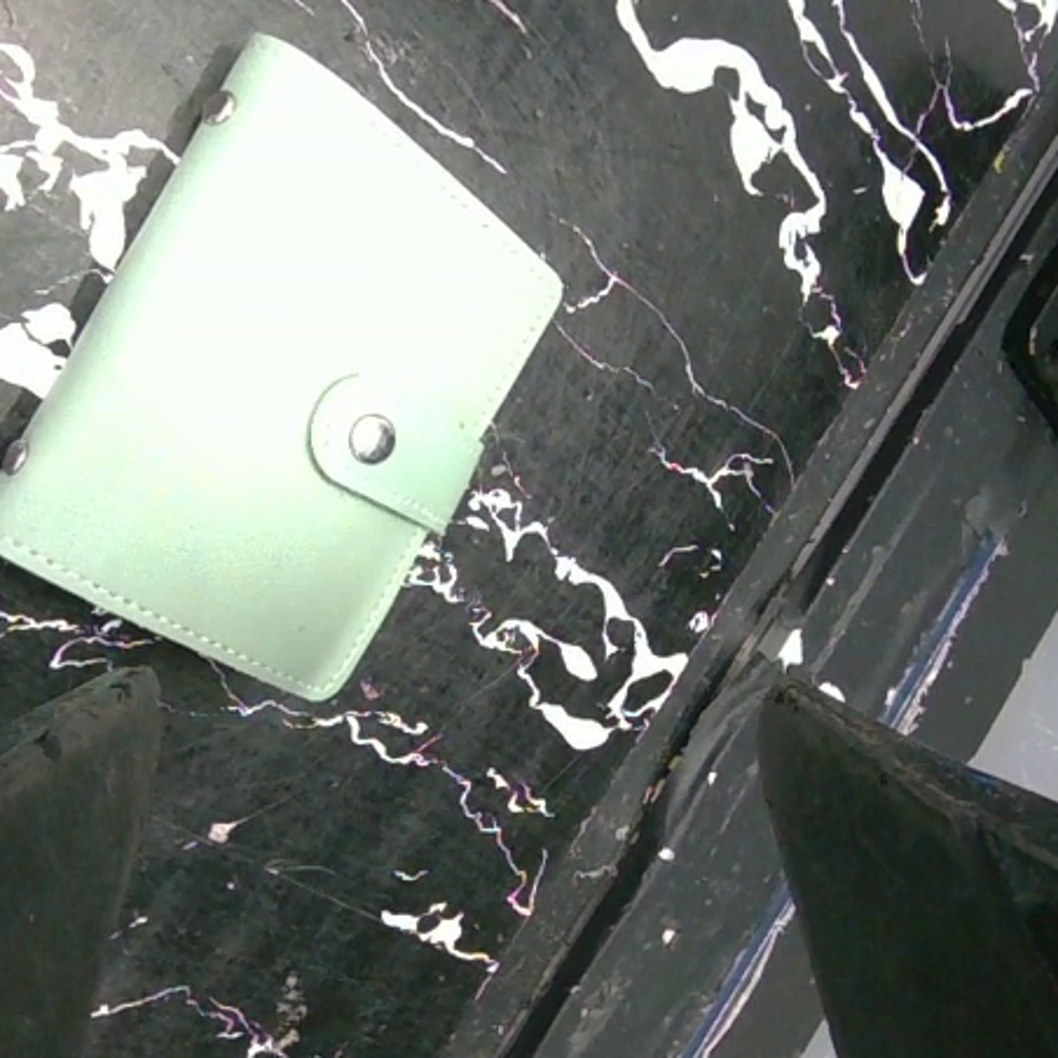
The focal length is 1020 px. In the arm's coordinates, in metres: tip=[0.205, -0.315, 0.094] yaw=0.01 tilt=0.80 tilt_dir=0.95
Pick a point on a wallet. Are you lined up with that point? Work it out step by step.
Wallet: at (237, 469)
Spot straight below the gripper: (297, 594)
Error right in the picture ≈ -0.011 m
Error up in the picture ≈ 0.025 m
Picture right, in the arm's axes = (cos(yaw), sin(yaw)) = (cos(0.01), sin(0.01)) = (1.000, 0.010)
Picture up, in the arm's axes = (-sin(yaw), cos(yaw)) = (-0.010, 1.000)
Move = error right × picture right + error up × picture up = -0.011 × (1.000, 0.010) + 0.025 × (-0.010, 1.000) = (-0.011, 0.025) m
New position = tip + move = (0.205, -0.315) + (-0.011, 0.025) = (0.194, -0.290) m
Length of the move = √((-0.011)² + 0.025²) = 0.027 m
Lined up (within 0.02 m)? 0.027 ≥ 0.02, so no
